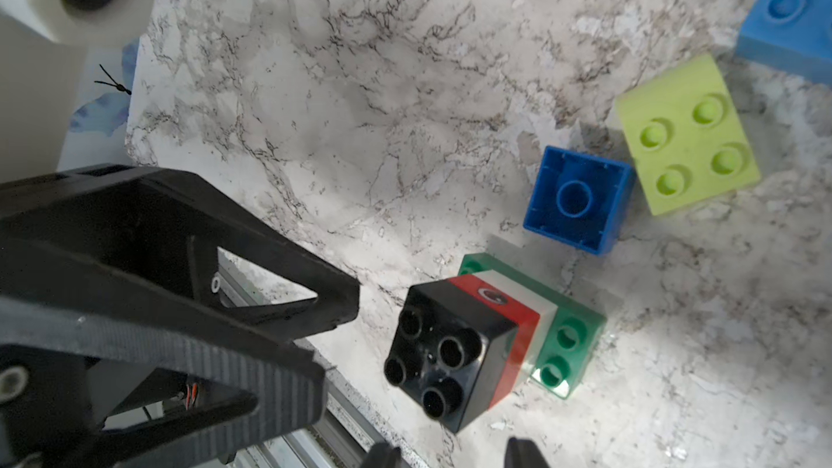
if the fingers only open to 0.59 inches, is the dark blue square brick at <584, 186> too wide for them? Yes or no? Yes.
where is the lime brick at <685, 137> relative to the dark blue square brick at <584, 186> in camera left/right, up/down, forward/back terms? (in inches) Right by 1.1 inches, up by 0.5 inches and back by 0.7 inches.
